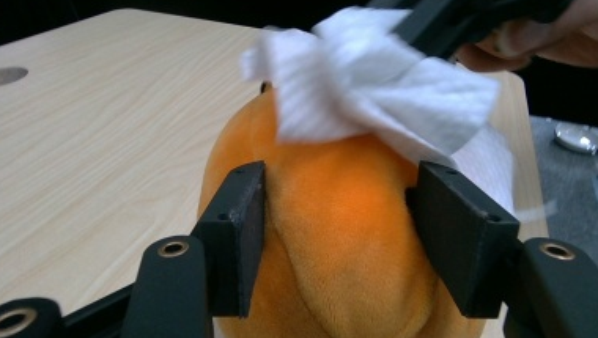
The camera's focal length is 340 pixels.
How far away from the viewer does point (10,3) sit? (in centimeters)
Approximately 152.8 cm.
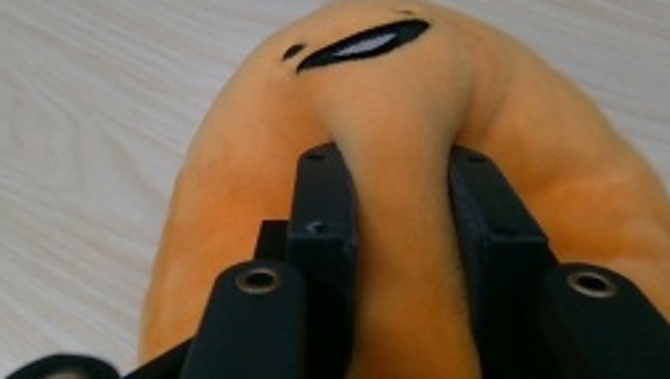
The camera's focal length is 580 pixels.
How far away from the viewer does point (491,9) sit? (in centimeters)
Approximately 25.5 cm.
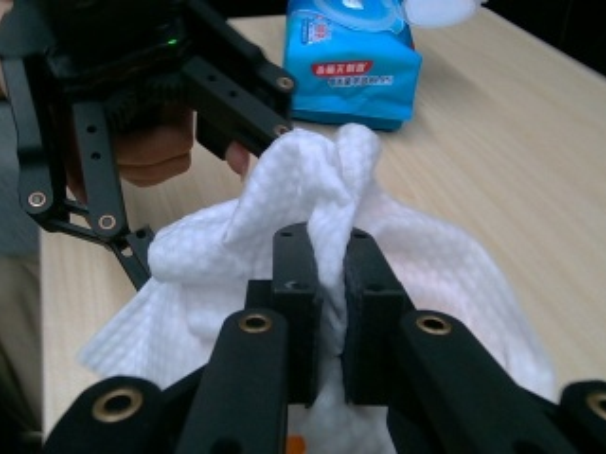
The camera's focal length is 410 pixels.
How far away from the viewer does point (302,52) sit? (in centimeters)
Approximately 32.2 cm.
